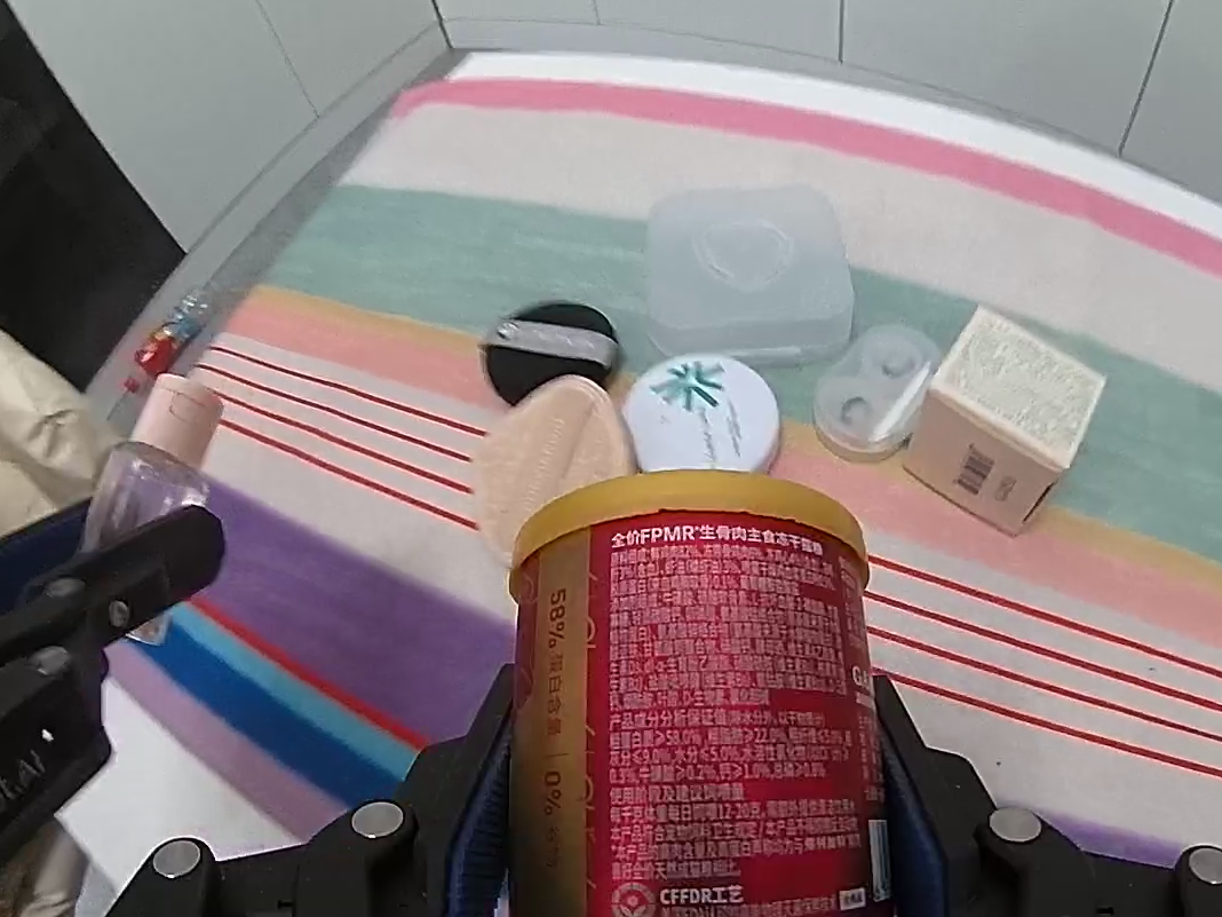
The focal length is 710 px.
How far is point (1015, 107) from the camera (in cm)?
87.8
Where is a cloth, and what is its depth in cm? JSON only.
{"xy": [1127, 663], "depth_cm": 20.9}
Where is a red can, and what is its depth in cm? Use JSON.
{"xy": [695, 823], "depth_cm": 7.2}
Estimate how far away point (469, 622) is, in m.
0.241
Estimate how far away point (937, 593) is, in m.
0.229
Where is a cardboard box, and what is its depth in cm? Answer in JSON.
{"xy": [1006, 410], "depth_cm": 19.8}
